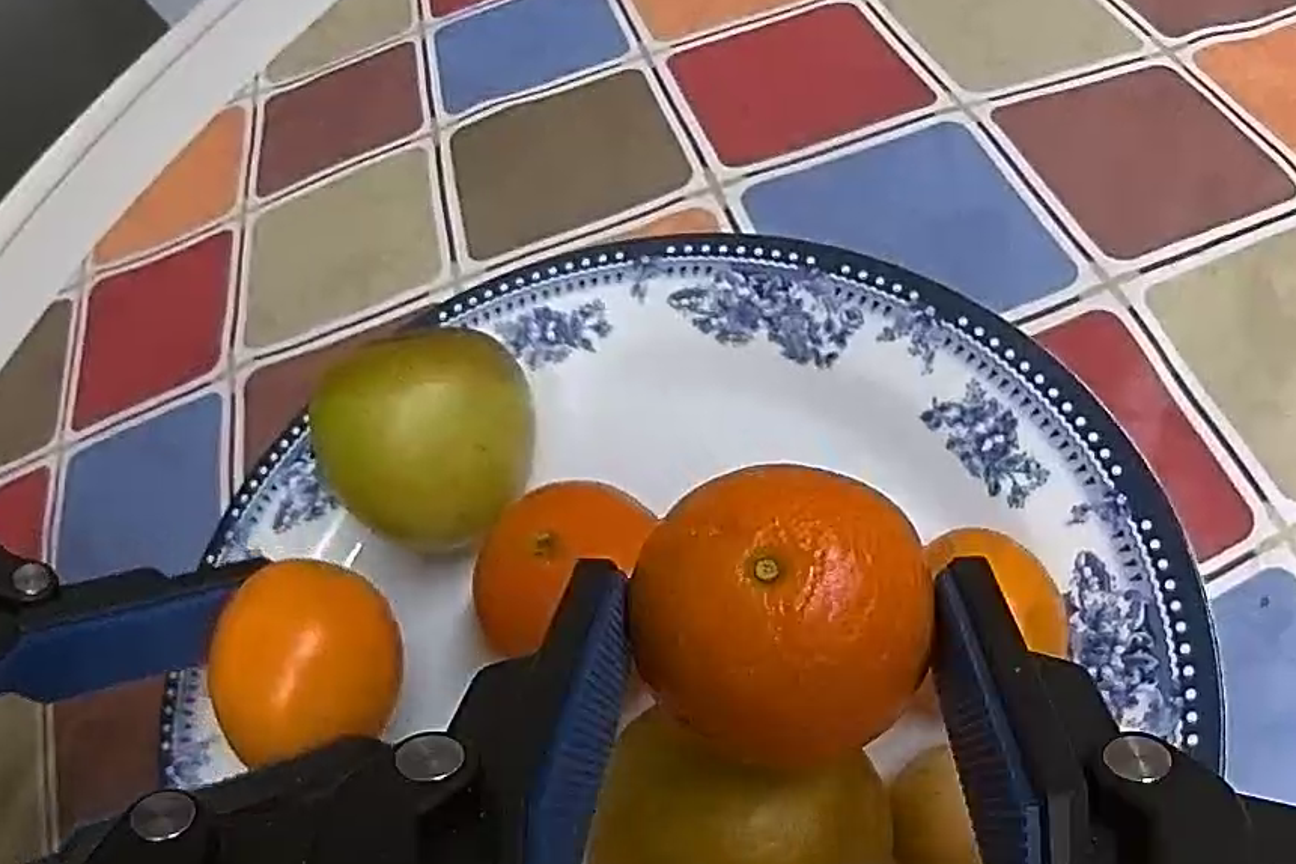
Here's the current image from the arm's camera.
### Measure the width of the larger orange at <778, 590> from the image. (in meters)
0.037 m

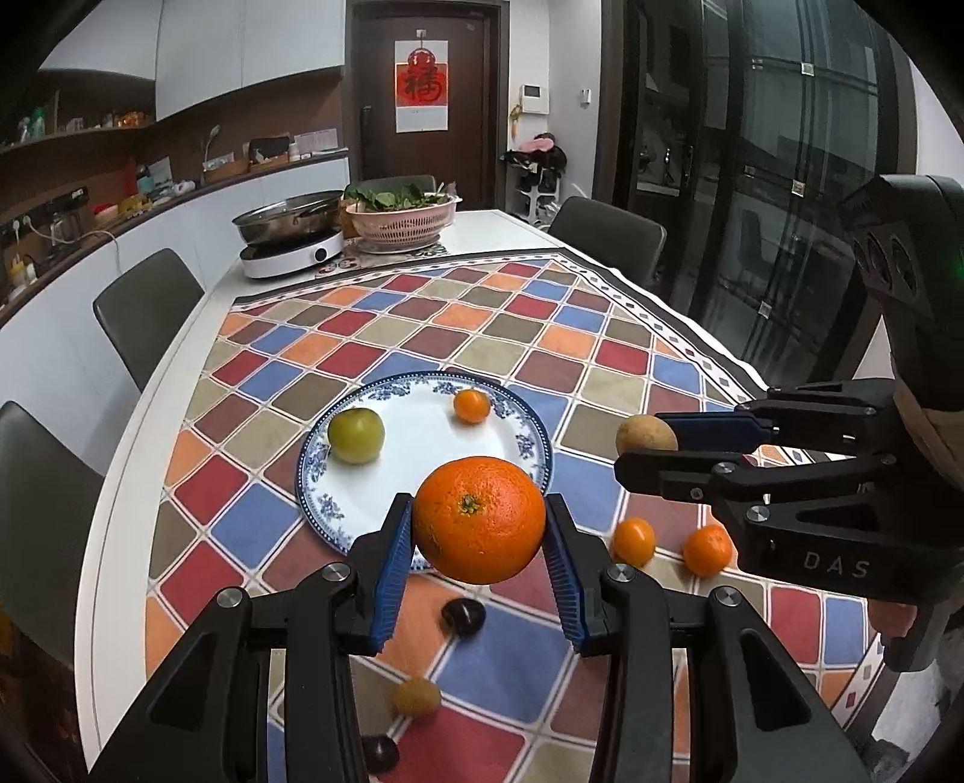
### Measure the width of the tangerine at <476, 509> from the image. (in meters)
0.039 m

